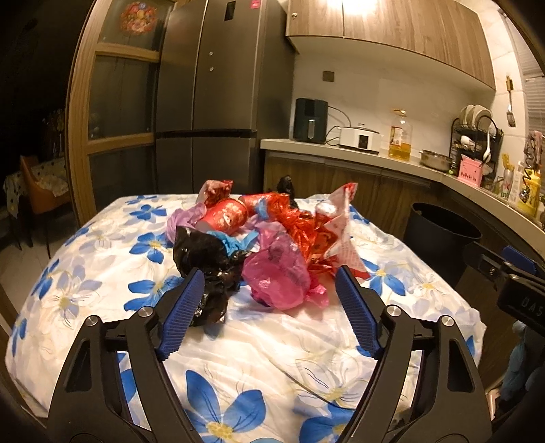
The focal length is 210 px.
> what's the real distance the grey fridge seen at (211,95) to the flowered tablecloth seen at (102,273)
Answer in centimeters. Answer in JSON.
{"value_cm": 98.4}
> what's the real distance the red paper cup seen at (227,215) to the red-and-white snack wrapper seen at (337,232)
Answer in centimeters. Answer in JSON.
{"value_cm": 18.8}
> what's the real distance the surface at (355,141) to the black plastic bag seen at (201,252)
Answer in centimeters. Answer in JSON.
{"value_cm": 114.0}
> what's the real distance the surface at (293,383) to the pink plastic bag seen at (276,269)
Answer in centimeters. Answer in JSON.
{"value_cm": 12.4}
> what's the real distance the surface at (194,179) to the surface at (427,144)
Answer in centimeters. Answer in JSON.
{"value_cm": 164.9}
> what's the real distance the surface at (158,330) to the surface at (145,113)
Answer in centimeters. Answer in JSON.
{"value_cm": 151.5}
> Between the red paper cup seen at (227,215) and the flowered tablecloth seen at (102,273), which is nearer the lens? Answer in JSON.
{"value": "flowered tablecloth"}
